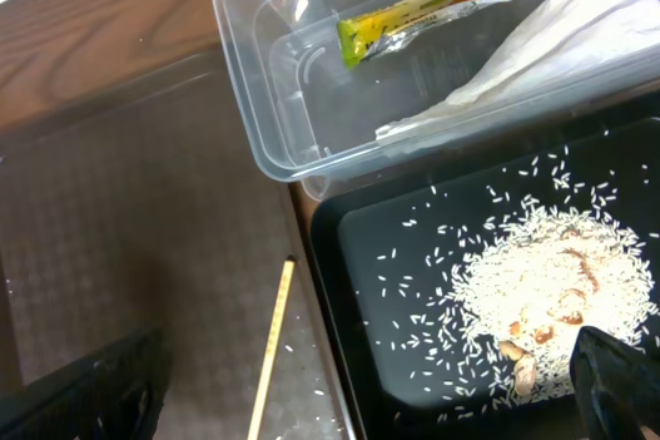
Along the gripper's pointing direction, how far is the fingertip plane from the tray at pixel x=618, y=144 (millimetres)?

Roughly 206 millimetres

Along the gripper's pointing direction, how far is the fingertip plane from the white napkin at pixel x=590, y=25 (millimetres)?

Roughly 232 millimetres

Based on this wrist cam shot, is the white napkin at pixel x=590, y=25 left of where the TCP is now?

No

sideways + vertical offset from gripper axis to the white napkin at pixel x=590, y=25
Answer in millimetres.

Right 152 millimetres, up 73 millimetres

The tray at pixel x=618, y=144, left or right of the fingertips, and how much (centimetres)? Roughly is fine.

Right 17 centimetres

